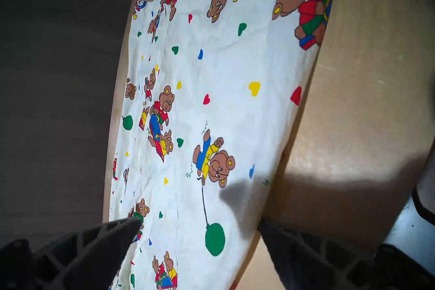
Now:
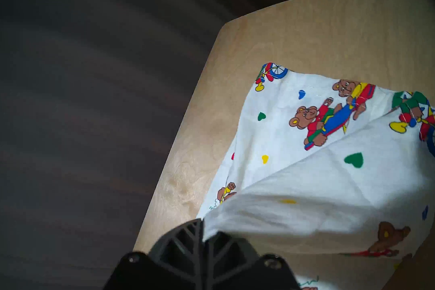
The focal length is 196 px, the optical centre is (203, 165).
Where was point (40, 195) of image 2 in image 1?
[40, 153]
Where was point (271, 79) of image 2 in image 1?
[139, 10]
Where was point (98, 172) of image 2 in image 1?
[84, 126]
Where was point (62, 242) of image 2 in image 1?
[66, 191]
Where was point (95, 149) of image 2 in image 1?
[76, 106]
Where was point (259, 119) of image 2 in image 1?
[138, 35]
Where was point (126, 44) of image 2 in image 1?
[84, 12]
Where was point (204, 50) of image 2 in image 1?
hidden
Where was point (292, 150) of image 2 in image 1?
[147, 46]
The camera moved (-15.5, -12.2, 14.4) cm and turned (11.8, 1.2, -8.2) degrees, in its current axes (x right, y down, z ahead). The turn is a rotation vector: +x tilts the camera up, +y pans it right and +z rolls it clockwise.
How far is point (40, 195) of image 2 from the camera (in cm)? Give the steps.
In image 1: (40, 153)
Lens distortion: too large to triangulate
Depth by eye: about 73.1 cm
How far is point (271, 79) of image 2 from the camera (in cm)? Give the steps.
In image 1: (139, 10)
Lens distortion: too large to triangulate
Depth by eye: about 20.0 cm
